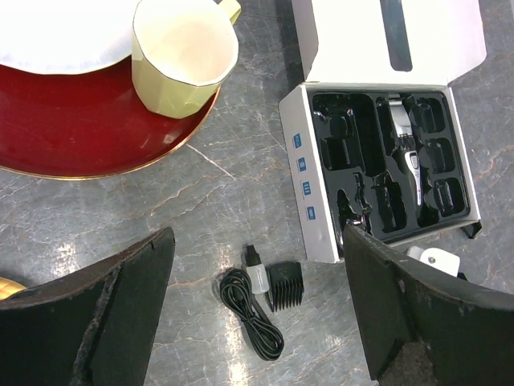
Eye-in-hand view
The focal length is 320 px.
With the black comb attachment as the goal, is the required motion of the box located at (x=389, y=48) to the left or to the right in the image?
Left
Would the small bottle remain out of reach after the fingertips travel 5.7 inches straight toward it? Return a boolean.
True
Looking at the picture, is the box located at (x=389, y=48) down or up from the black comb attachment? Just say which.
Up
